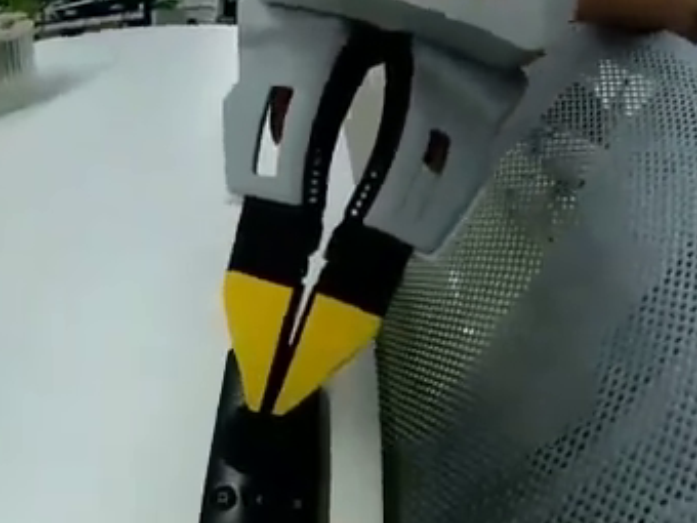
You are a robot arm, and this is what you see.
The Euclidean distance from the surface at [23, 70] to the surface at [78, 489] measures 564 millimeters.
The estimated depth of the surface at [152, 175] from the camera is 296 millimeters.
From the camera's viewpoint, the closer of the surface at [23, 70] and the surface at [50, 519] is the surface at [50, 519].
